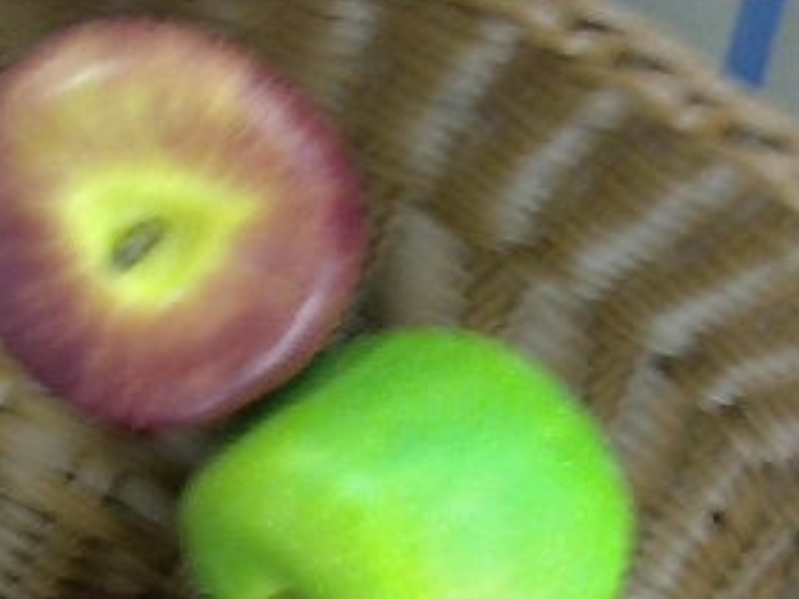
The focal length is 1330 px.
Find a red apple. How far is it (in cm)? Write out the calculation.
Position in the image: (155, 203)
Edges: (22, 364), (280, 78)
Apparent span = √((280 − 22)² + (364 − 78)²) = 385 px
Real span ≈ 6.6 cm
Distance from the camera = focal length × real span ÷ apparent span = 1330 × 6.6 ÷ 385 = 22.8 cm
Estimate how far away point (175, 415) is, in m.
0.234
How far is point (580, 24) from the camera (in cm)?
23.6
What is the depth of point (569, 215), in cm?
27.5
